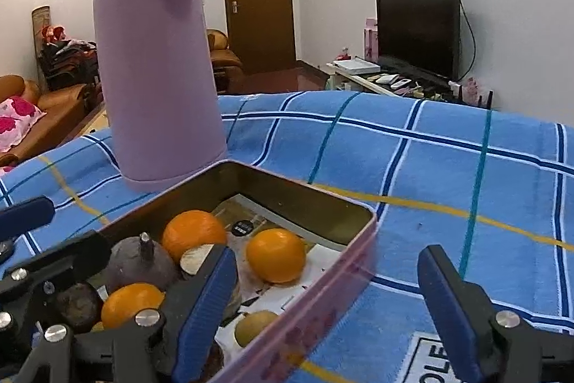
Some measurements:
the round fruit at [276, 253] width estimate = 39 millimetres
